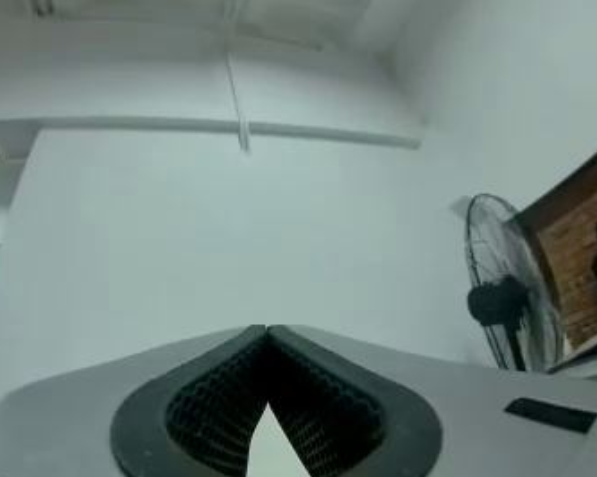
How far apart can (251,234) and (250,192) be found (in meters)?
0.19

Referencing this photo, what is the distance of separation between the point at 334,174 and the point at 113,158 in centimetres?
101.4

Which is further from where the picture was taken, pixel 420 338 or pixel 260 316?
pixel 420 338

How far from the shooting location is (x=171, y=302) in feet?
2.69

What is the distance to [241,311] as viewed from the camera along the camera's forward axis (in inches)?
35.18

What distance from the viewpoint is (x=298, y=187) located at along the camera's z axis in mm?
1198

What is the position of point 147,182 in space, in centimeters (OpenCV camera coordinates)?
(-59.1, -21.3, 94.6)

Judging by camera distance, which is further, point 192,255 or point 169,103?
point 169,103

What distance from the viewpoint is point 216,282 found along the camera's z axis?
2.958ft

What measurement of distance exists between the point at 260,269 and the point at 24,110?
1318 mm

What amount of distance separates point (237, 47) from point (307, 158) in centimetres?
94.1

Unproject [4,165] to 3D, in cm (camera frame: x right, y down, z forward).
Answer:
(-187.8, -39.9, 109.9)

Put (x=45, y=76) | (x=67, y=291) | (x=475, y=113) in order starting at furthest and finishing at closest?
(x=475, y=113)
(x=45, y=76)
(x=67, y=291)

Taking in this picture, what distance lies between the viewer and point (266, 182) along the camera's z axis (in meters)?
1.15

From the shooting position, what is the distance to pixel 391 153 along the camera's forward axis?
1.55 meters

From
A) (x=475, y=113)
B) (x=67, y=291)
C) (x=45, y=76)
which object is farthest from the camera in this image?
(x=475, y=113)

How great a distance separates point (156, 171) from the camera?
0.98m

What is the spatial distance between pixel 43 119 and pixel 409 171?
193.2 cm

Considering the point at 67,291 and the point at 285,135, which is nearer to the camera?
the point at 67,291

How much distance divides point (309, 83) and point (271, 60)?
11.66 inches

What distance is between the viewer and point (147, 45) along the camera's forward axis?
119.7 cm

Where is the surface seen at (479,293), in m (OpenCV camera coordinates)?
(0.659, 0.212, 0.927)

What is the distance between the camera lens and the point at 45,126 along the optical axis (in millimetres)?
843
